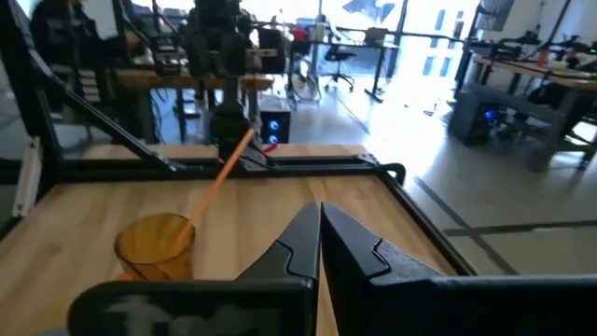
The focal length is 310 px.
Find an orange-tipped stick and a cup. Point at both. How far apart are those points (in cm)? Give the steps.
Orange-tipped stick: at (198, 213), depth ~ 37.8 cm
Cup: at (154, 242), depth ~ 38.9 cm
Difference in the image plane ~ 7.2 cm
Depth difference = 38.9 - 37.8 = 1.1 cm
Distance = sqrt(difference in the image plane**2 + depth difference**2) = sqrt(7.2**2 + 1.1**2) = 7.3 cm
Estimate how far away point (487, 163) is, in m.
2.791
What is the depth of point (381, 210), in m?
0.640
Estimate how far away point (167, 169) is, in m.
0.663
